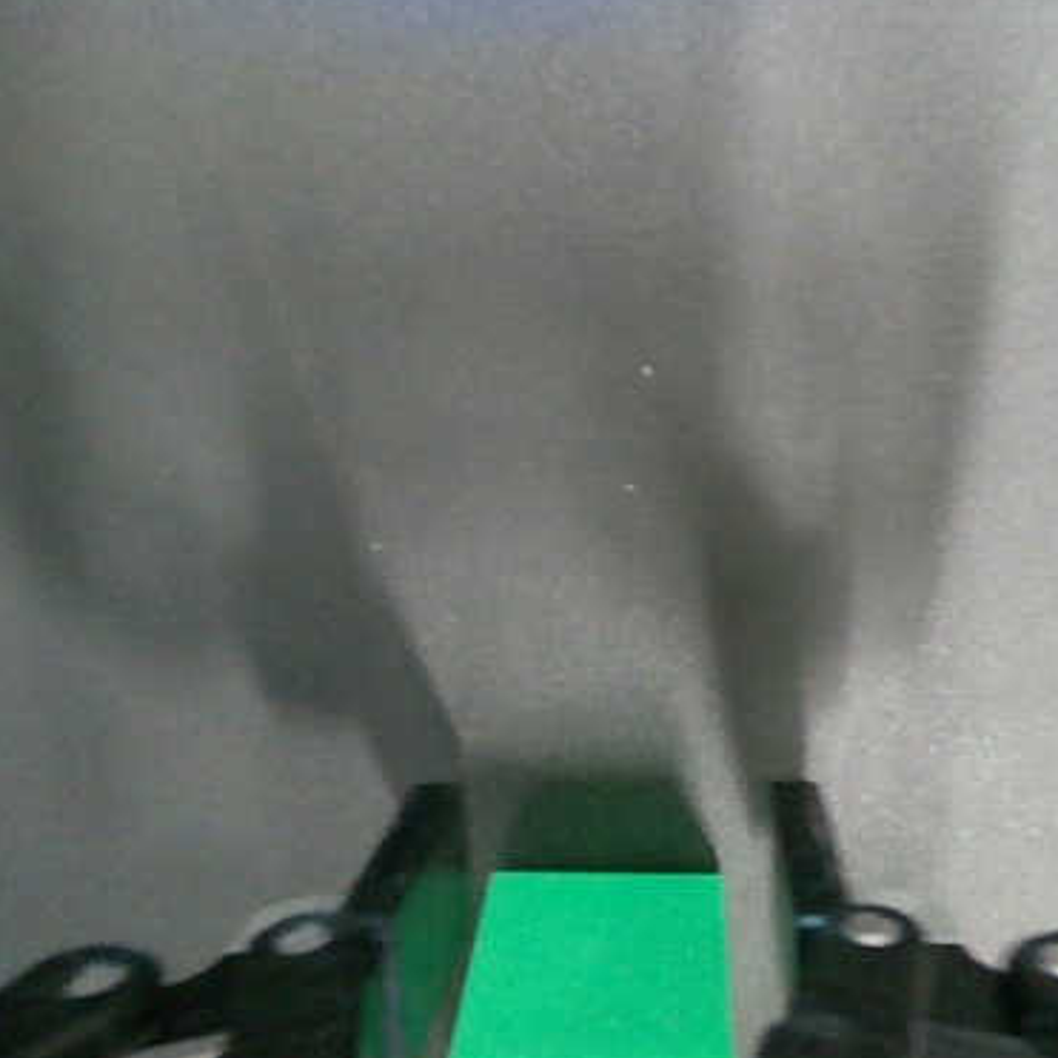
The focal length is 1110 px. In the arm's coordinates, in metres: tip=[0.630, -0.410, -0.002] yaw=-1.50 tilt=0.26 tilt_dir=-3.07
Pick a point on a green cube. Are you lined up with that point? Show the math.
Green cube: at (597, 990)
Spot straight below the gripper: (619, 879)
Error right in the image ≈ 0.000 m
Error up in the image ≈ 0.013 m (as if seen from straight overhead; perspective puts the point's pixel below the landing spot)
Image right, in the arm's axes = (cos(yaw), sin(yaw)) = (cos(-1.50), sin(-1.50)) = (0.071, -0.997)
Image up, in the arm's axes = (-sin(yaw), cos(yaw)) = (0.997, 0.071)
Move = error right × image right + error up × image up = 0.000 × (0.071, -0.997) + 0.013 × (0.997, 0.071) = (0.013, 0.001) m
Goal = tip + move = (0.630, -0.410) + (0.013, 0.001) = (0.643, -0.409) m
Length of the move = √(0.013² + 0.001²) = 0.013 m
Lined up (within 0.02 m)? 0.013 < 0.02, so yes
